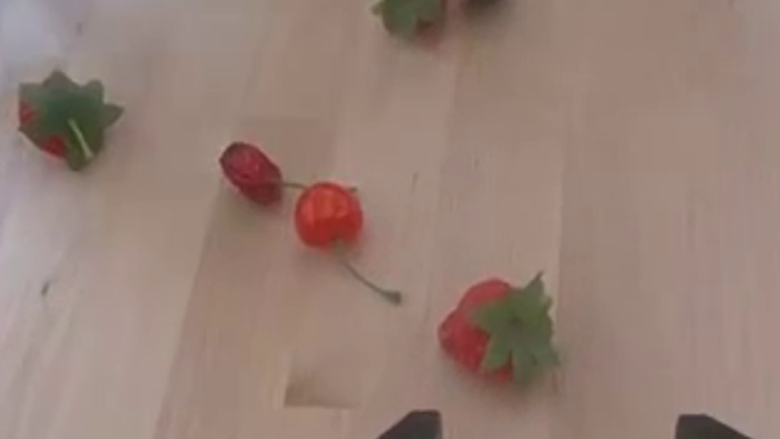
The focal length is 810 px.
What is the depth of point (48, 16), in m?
0.393
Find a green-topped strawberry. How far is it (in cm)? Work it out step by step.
Pixel: (68, 115)
Edges: (42, 147), (82, 84)
Size in the image = sqrt((82 - 42)**2 + (147 - 84)**2) = 75 px
Real size ~ 3.1 cm
Distance = focal length * real size / size in the image = 810 * 3.1 / 75 = 33.5 cm
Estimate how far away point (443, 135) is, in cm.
32.5
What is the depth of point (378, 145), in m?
0.327
